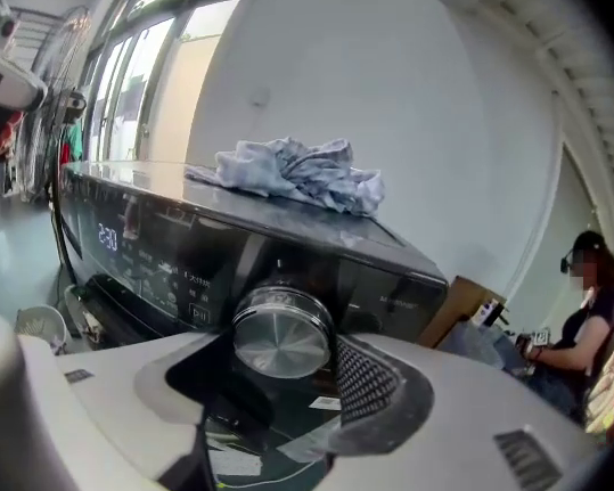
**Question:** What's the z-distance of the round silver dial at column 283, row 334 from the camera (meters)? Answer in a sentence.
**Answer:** The camera is separated from the round silver dial at column 283, row 334 by 0.079 metres.

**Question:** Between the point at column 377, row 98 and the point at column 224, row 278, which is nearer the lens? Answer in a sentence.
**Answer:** Checking the point at column 224, row 278 against the point at column 377, row 98, the one with less depth is the point at column 224, row 278.

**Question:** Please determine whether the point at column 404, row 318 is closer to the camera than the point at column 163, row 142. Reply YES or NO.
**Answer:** YES

